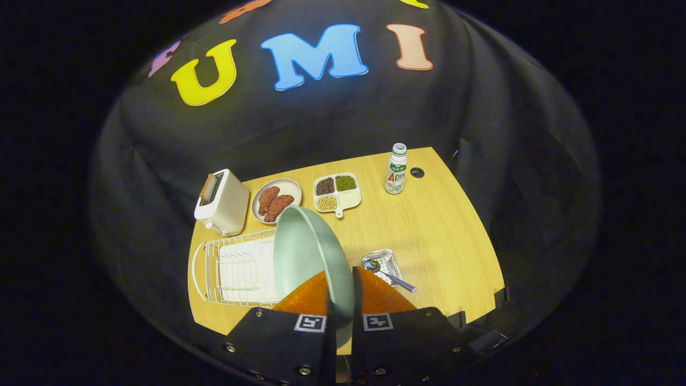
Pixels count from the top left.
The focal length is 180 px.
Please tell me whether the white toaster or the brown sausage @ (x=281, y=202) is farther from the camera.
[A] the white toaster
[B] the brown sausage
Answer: [B]
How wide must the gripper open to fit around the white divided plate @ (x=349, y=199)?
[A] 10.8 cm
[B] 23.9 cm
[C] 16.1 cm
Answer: [C]
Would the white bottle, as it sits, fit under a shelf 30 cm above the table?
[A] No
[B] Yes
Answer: [B]
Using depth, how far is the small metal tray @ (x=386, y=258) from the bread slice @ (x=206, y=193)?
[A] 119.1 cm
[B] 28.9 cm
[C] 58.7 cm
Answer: [C]
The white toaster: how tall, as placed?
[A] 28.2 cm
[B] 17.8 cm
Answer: [B]
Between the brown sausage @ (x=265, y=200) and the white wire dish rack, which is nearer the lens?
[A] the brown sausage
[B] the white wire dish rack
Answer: [B]
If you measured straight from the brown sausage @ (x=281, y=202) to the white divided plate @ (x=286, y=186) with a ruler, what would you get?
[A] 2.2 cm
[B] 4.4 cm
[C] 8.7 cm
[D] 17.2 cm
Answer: [C]
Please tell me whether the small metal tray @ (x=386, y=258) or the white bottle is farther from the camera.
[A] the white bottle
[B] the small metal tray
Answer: [A]
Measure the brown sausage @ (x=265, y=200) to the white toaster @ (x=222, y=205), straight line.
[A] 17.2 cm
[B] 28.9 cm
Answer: [A]
